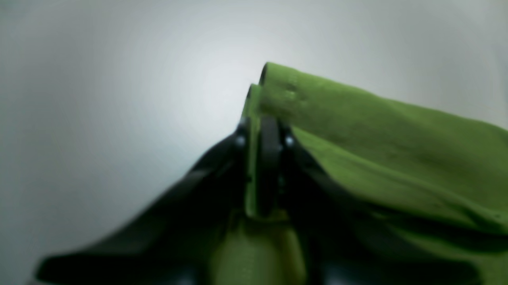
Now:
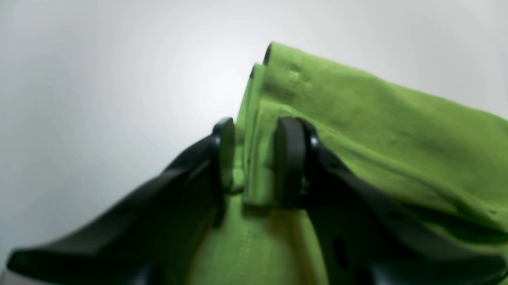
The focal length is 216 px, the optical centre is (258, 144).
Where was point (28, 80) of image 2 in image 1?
[30, 105]
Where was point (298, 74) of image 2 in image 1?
[294, 93]
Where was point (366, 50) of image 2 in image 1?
[362, 62]
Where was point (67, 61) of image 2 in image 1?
[67, 85]
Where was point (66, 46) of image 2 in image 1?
[66, 70]
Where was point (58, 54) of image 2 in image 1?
[59, 78]
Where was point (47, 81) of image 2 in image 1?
[47, 105]
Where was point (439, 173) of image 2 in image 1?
[439, 185]
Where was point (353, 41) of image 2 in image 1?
[349, 53]
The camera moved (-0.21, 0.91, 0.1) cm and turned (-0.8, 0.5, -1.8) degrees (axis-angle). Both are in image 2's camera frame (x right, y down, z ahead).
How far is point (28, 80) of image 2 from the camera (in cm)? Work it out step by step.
Match in image 1: (30, 105)
Lens distortion: too large to triangulate
Depth by eye ≈ 13.4 cm
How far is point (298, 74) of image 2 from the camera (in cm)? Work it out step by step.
Match in image 1: (294, 93)
Lens distortion: small
Corrected for the turn = (294, 93) rotated by (0.8, -0.5, 1.8) degrees = (294, 91)
Disparity in y = 91 - 74 = 17 px
Pixels from centre = 91 - 144 = -53 px
Depth = (focal length · move down - pixels from centre · move ahead) / disparity = (216 · 0.91 - (-53) · 0.1) / 17 = (196.56 - (-5.3)) / 17 = 201.86 / 17 = 11.9 cm
